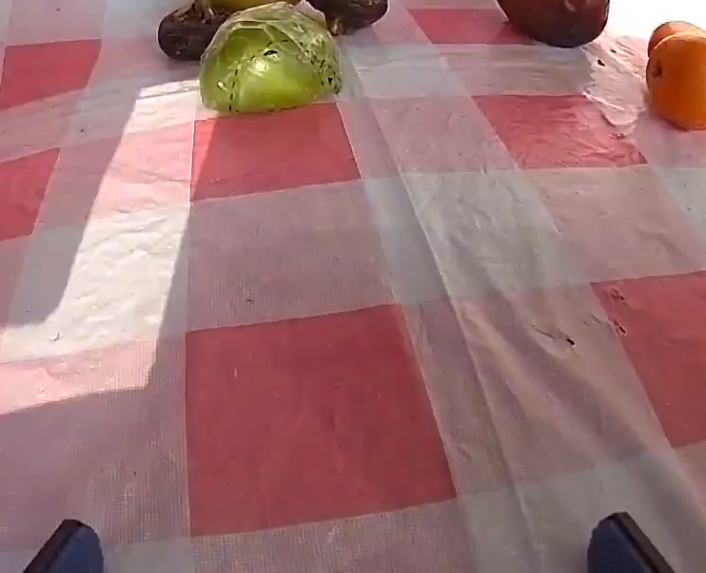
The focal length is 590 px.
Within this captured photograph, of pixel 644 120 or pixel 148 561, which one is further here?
pixel 644 120

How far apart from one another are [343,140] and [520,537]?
0.491 feet

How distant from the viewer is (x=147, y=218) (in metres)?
0.181

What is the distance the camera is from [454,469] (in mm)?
121

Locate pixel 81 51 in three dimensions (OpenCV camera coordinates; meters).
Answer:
(-0.146, -0.133, 0.280)

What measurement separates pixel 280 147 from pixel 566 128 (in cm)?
11.3

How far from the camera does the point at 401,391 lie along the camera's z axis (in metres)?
0.135

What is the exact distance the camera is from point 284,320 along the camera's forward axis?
0.150 meters

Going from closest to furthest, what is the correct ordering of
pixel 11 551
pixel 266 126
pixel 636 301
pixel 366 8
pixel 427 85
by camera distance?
pixel 11 551
pixel 636 301
pixel 266 126
pixel 427 85
pixel 366 8

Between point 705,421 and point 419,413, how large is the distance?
7.5cm

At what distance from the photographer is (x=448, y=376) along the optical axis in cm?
13.8

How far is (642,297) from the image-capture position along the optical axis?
0.158m

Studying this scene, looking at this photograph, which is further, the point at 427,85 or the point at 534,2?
the point at 534,2

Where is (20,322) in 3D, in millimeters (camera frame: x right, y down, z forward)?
(-96, 8, 151)

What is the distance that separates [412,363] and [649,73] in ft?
0.645

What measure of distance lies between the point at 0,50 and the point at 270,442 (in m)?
0.283

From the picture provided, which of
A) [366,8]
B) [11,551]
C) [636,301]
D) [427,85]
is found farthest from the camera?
[366,8]

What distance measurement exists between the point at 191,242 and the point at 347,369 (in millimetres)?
66

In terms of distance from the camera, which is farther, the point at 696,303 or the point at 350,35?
the point at 350,35

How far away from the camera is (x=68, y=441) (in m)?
0.125

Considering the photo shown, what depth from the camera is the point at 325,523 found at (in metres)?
0.112

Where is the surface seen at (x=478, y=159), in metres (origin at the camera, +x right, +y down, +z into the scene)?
(0.044, -0.046, 0.202)

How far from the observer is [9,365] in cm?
14.0
